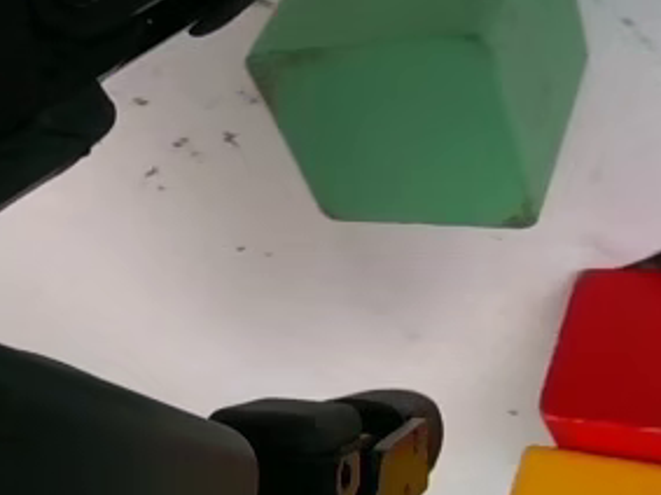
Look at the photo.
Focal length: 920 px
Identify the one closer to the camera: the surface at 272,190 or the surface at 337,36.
It's the surface at 337,36.
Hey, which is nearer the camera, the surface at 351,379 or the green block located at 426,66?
It's the green block located at 426,66.
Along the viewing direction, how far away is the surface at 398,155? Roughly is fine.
18 centimetres from the camera.
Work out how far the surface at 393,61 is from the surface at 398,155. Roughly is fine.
My estimate is 2 centimetres.
